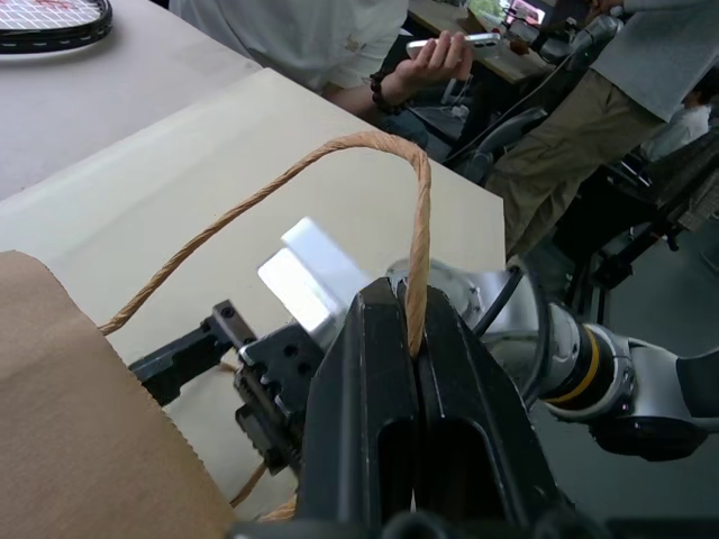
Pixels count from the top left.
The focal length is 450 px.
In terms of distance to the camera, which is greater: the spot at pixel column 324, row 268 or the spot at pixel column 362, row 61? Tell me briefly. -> The spot at pixel column 362, row 61.
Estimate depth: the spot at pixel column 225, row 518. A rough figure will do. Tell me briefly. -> The camera is 11 cm from the spot at pixel column 225, row 518.
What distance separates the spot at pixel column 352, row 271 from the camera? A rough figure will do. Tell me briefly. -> It's about 15 cm away.
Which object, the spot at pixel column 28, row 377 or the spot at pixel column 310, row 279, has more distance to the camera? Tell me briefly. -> the spot at pixel column 310, row 279
